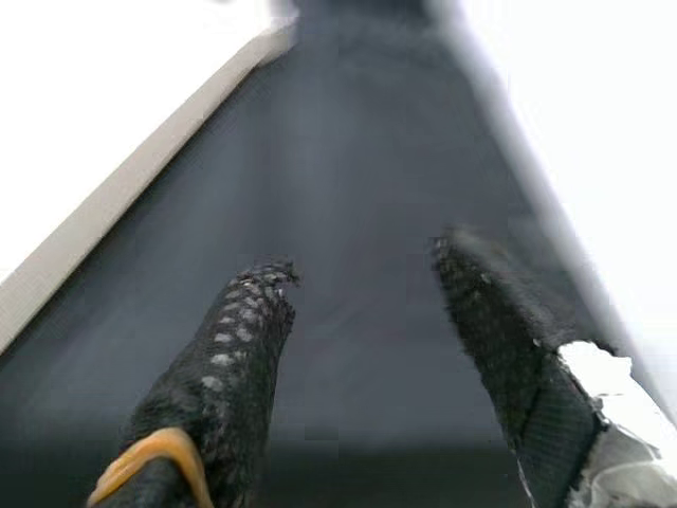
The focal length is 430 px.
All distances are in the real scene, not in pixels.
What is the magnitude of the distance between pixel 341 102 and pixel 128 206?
236 mm

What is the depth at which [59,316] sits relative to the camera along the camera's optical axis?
22.3 cm

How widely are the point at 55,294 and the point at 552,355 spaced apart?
0.828 feet

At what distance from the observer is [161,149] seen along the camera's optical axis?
1.025 ft

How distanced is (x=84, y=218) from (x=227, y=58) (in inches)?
8.86

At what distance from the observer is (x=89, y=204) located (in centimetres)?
25.4

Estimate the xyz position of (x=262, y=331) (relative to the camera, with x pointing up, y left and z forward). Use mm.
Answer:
(-15, 14, 75)

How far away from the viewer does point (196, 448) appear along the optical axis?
57mm

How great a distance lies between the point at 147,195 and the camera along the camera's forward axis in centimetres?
29.2

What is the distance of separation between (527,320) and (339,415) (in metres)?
0.16

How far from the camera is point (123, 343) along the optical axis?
0.22 meters

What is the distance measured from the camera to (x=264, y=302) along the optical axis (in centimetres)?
8.1

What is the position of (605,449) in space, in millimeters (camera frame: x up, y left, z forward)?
(-26, -35, 55)

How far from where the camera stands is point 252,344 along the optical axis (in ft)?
0.23

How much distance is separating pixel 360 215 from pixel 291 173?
6.7 cm

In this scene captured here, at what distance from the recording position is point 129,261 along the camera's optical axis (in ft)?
0.83

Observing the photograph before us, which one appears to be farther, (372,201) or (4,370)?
(372,201)

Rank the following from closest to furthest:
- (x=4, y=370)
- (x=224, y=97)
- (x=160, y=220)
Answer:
(x=4, y=370)
(x=160, y=220)
(x=224, y=97)

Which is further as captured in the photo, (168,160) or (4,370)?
(168,160)

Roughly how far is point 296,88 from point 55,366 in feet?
1.08

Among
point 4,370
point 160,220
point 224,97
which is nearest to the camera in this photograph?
point 4,370

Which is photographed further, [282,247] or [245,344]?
[282,247]

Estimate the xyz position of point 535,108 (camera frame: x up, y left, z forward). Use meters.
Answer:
(0.147, -0.205, 0.444)
